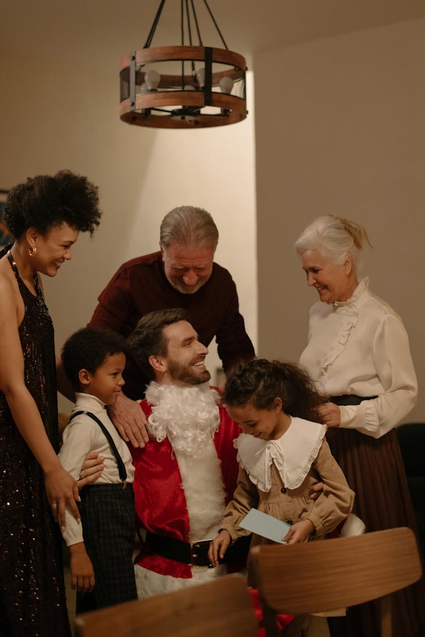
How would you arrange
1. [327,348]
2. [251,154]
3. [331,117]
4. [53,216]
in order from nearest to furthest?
1. [53,216]
2. [327,348]
3. [331,117]
4. [251,154]

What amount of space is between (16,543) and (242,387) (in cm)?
82

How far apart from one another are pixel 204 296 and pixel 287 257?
7.07 ft

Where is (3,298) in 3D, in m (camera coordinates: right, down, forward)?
(-0.59, -0.06, 2.18)

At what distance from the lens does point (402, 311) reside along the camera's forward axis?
16.1 feet

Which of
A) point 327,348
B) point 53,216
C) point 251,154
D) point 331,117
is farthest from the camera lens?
point 251,154

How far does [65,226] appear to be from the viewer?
2322mm

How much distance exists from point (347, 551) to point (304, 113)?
3.90 meters

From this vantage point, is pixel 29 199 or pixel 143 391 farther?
pixel 143 391

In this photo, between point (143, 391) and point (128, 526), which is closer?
point (128, 526)

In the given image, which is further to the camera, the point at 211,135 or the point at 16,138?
the point at 211,135

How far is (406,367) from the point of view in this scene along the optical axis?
281cm

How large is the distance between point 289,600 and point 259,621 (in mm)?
440

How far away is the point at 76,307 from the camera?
597 centimetres

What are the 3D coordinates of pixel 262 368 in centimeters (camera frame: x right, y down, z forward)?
(16, 16, 253)

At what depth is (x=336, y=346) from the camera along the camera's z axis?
2.93 metres

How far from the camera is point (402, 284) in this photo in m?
4.89

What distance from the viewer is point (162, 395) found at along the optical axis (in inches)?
107

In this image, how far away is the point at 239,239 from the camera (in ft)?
22.7

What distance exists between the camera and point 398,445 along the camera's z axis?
3002 mm

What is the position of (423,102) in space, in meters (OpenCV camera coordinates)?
(1.31, -1.34, 4.82)

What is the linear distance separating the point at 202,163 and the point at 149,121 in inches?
155

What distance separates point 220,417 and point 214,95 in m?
1.13
